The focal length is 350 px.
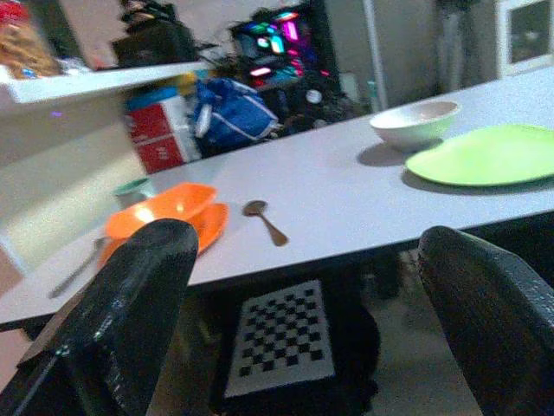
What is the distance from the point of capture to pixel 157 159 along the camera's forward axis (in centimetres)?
111.1

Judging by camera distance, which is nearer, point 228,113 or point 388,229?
point 388,229

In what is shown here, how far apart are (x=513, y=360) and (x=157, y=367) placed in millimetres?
71

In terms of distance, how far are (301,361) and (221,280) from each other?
50.9 cm

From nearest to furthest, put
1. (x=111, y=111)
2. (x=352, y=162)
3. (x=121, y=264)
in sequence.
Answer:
(x=121, y=264) < (x=352, y=162) < (x=111, y=111)

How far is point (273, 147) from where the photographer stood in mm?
941

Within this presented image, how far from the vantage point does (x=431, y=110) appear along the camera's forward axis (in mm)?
663

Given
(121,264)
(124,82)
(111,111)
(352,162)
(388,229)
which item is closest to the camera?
(121,264)

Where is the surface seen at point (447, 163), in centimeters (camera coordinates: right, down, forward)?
(25.2, -6.6, 53.6)

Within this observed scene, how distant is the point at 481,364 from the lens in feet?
0.236

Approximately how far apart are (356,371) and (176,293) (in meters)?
0.873

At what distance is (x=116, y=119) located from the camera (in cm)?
104.5

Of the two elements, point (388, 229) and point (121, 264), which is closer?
point (121, 264)

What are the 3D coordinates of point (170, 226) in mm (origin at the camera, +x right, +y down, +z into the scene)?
(-28, 5, 89)

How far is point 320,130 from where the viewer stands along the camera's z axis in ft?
3.185

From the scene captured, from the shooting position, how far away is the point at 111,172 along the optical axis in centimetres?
96.7

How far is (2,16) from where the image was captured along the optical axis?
0.630 meters

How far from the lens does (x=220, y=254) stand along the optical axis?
48.9 cm

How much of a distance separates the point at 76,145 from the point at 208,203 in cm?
55.2

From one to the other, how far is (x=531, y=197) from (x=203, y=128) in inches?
35.29

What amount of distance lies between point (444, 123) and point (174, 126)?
78.2 cm

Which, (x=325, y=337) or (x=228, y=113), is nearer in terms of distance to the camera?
(x=325, y=337)

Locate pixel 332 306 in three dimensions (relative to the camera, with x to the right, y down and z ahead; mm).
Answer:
(142, 276, 983)
